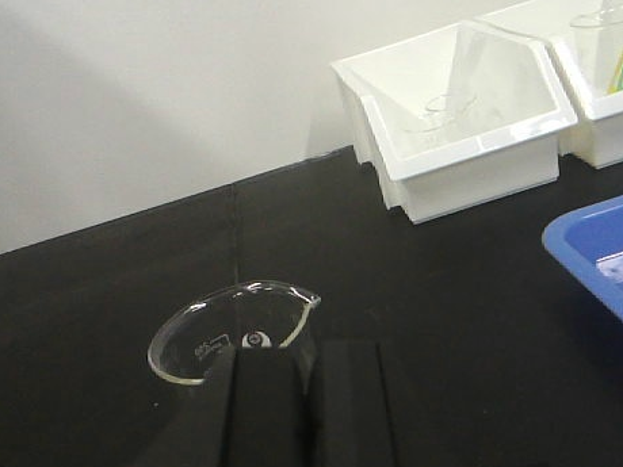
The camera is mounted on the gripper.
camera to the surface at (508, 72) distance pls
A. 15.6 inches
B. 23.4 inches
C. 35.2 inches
B
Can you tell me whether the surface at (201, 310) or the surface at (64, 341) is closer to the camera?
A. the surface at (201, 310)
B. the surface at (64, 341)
A
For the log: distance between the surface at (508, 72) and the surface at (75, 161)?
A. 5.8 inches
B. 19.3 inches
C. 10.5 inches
B
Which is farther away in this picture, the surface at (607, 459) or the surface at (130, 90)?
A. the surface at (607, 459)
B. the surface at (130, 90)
B
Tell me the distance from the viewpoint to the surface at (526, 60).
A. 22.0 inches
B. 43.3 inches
A
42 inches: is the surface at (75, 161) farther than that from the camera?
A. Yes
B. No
B
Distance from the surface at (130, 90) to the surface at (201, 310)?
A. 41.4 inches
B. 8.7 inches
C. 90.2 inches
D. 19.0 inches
D
